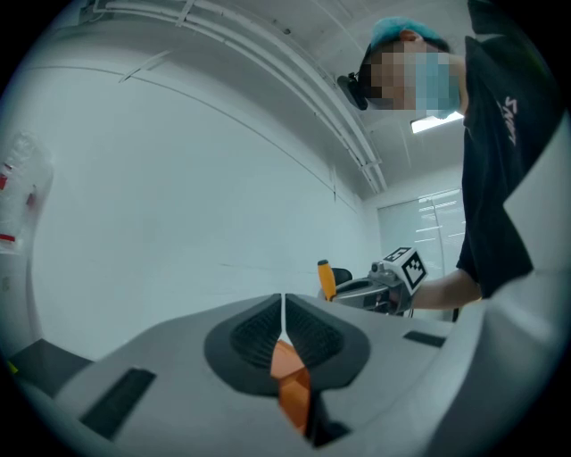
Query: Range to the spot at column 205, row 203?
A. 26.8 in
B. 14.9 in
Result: A. 26.8 in
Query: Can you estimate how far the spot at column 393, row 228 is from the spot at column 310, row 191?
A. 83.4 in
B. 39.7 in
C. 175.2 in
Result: A. 83.4 in
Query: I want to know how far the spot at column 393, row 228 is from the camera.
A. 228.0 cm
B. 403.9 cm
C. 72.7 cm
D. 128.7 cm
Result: A. 228.0 cm
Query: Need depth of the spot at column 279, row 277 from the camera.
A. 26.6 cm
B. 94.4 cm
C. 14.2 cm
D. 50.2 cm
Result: B. 94.4 cm
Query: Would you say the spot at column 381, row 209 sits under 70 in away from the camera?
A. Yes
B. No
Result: B. No
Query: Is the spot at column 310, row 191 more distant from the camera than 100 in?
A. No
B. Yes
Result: A. No
